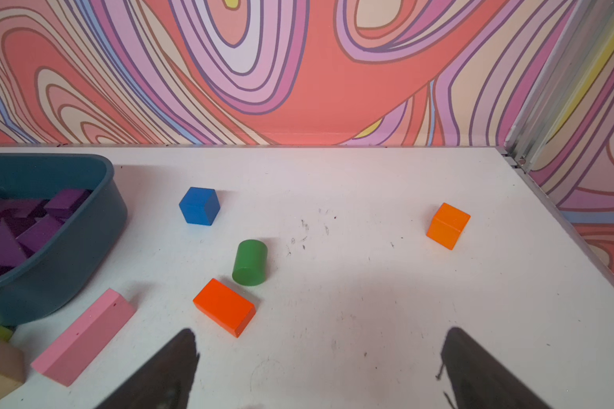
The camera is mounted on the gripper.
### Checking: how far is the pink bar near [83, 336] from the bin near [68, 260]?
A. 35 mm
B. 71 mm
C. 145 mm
B. 71 mm

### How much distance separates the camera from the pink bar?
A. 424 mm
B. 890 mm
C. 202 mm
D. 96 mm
C. 202 mm

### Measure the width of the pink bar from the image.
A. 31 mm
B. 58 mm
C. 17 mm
A. 31 mm

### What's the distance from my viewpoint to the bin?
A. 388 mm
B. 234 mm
B. 234 mm

